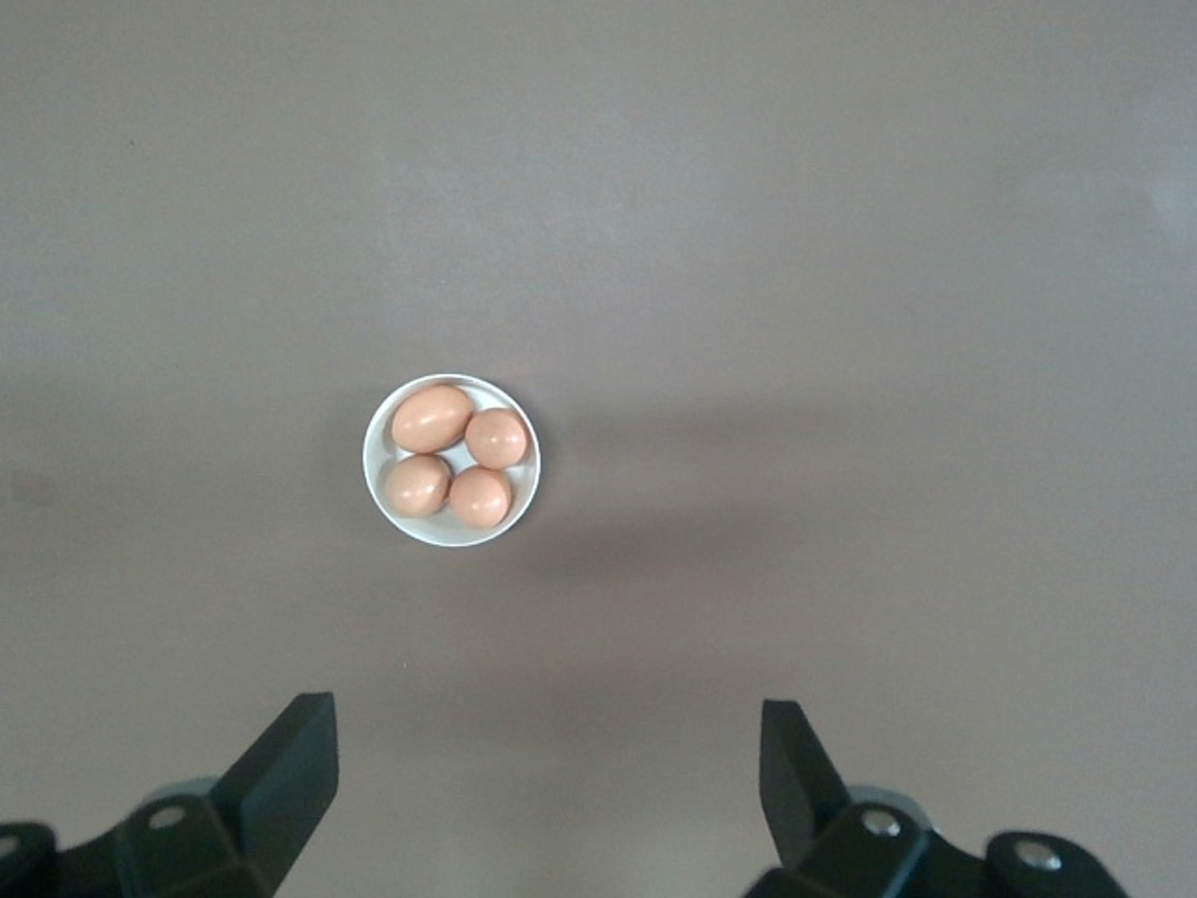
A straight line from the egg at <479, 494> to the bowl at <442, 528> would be 4 cm long.
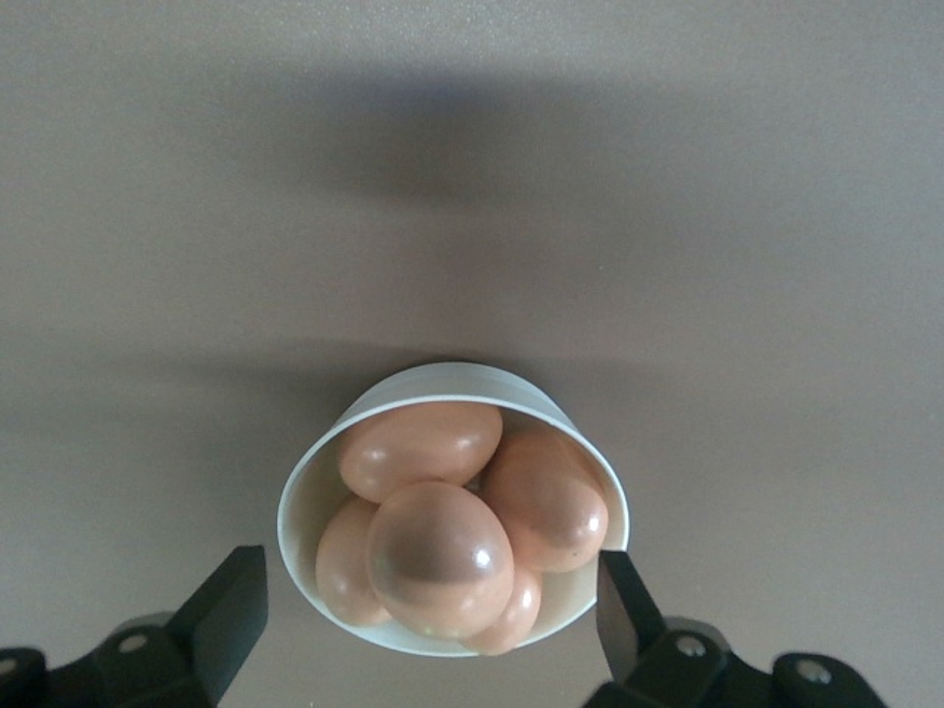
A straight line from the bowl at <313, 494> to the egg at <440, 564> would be 6 cm long.
